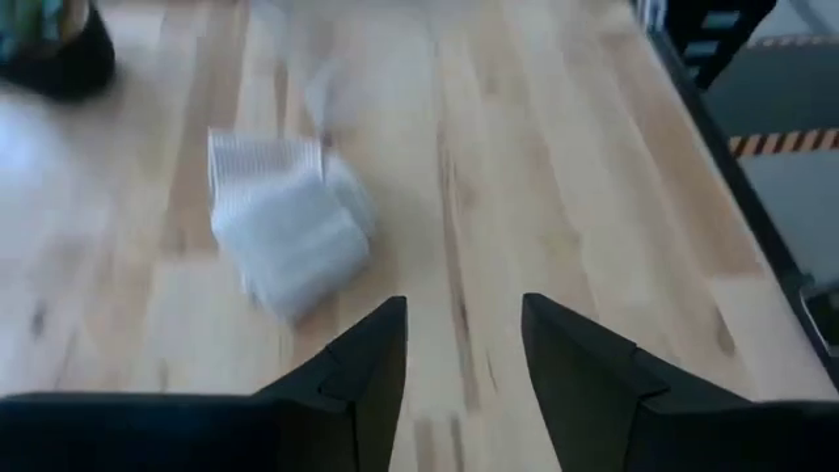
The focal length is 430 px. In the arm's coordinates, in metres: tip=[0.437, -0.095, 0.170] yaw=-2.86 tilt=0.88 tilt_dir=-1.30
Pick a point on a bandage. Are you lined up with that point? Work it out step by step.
Bandage: at (285, 215)
Going straight down, the gripper lands at: (436, 413)
Error right in the picture: about -0.096 m
Error up in the picture: about 0.110 m
Picture right, in the arm's axes = (cos(yaw), sin(yaw)) = (cos(-2.86), sin(-2.86)) = (-0.961, -0.278)
Picture up, in the arm's axes = (-sin(yaw), cos(yaw)) = (0.278, -0.961)
Move = error right * picture right + error up * picture up = -0.096 * (-0.961, -0.278) + 0.110 * (0.278, -0.961) = (0.123, -0.079) m
Goal = tip + move = (0.437, -0.095) + (0.123, -0.079) = (0.560, -0.174) m
Length of the move = sqrt(0.123^2 + (-0.079)^2) = 0.146 m
Lined up (within 0.02 m)? 0.146 >= 0.02, so no
